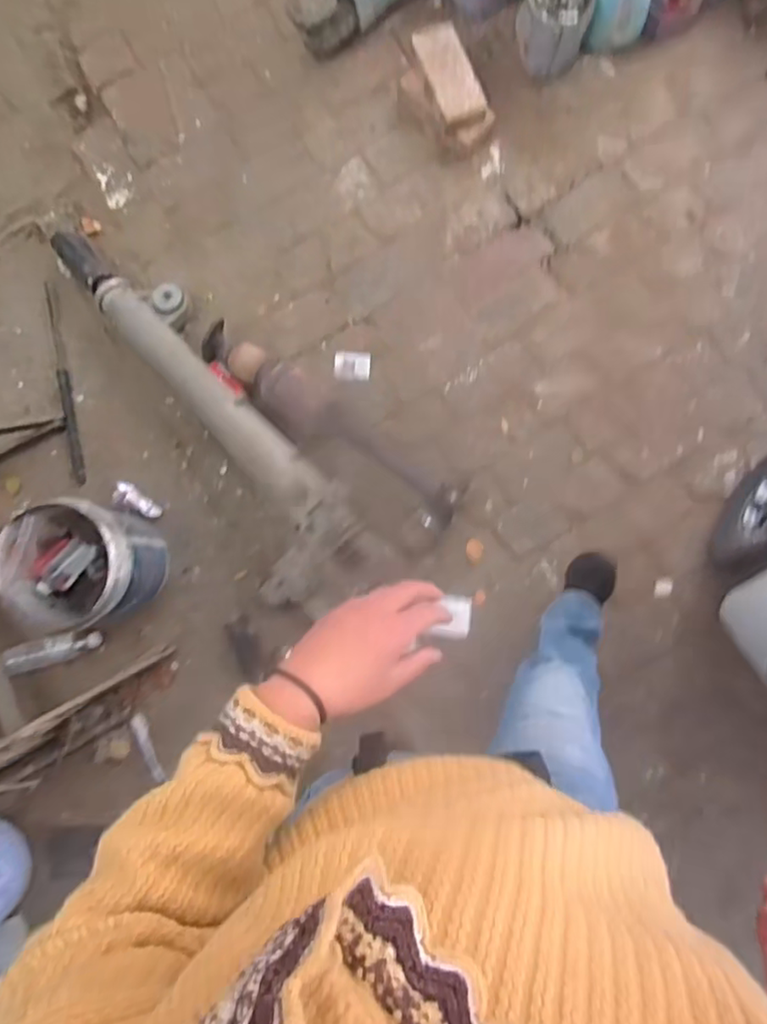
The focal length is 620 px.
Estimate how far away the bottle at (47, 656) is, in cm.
143.1
